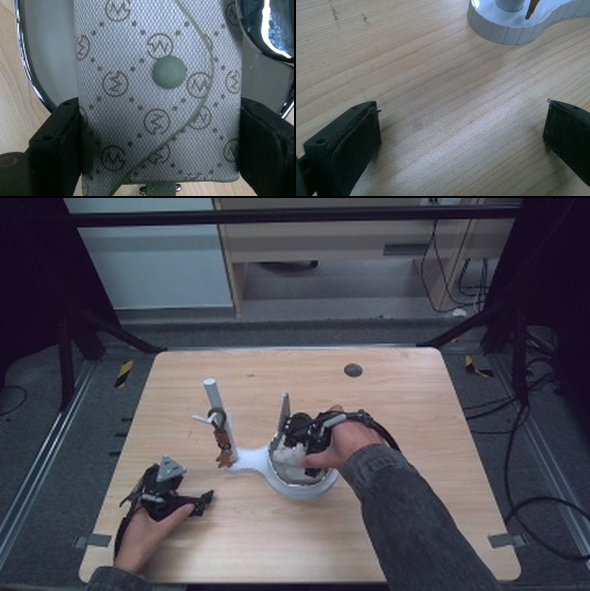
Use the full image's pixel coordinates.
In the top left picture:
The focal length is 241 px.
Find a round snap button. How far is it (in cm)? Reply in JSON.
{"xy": [169, 70], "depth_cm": 7.9}
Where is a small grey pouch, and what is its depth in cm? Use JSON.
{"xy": [156, 75], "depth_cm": 8.0}
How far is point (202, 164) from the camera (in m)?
0.086
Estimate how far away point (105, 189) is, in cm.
8.5
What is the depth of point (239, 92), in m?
0.084
